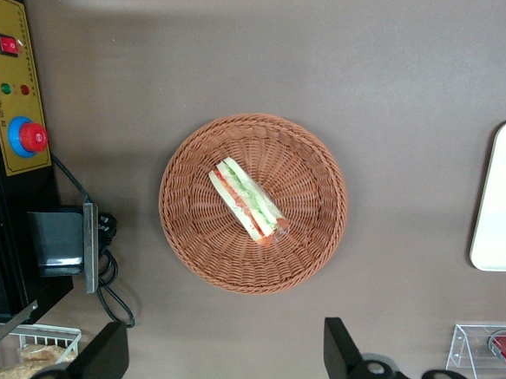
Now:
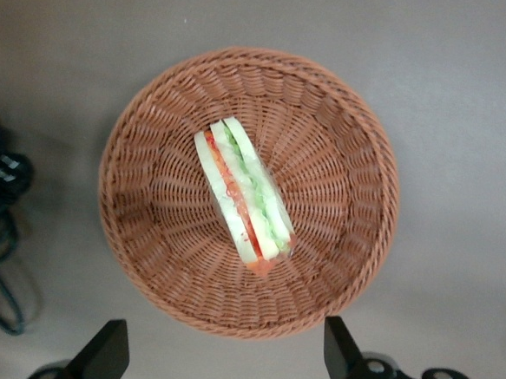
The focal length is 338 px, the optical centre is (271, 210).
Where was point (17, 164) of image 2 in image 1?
[107, 219]
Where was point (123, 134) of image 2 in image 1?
[167, 185]
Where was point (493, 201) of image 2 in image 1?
[415, 161]
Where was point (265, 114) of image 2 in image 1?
[247, 148]
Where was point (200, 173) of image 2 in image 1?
[218, 195]
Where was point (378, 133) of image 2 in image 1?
[318, 145]
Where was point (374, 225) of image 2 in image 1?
[334, 199]
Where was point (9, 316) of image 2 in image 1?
[124, 316]
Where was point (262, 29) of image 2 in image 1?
[232, 96]
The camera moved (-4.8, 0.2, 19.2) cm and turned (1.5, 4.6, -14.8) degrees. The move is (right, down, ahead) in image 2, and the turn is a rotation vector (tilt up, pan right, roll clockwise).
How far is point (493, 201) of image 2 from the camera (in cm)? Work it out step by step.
Match in image 1: (415, 161)
Lens distortion: small
Without the rotation = (415, 161) rotated by (-1.5, -4.6, 14.8) degrees = (390, 205)
Disparity in x = 390 − 493 = -103 px
Pixels from centre = 390 − 271 = 119 px
Depth = (focal length × move right − pixels from centre × move ahead) ÷ disparity = (338 × (-4.8) − 119 × 19.2) ÷ (-103) = (-1622.4 − 2284.8) ÷ (-103) = -3907.2 ÷ (-103) = 37.9 cm
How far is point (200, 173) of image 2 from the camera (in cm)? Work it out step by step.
Match in image 1: (218, 195)
Lens distortion: small
Without the rotation = (218, 195) rotated by (-1.5, -4.6, 14.8) degrees = (195, 187)
Disparity in y = 187 − 173 = 14 px
Pixels from centre = 187 − 210 = -23 px
Depth = (focal length × move down − pixels from centre × move ahead) ÷ disparity = (338 × 0.2 − (-23) × 19.2) ÷ 14 = (67.6 − (-441.6)) ÷ 14 = 509.2 ÷ 14 = 36.4 cm
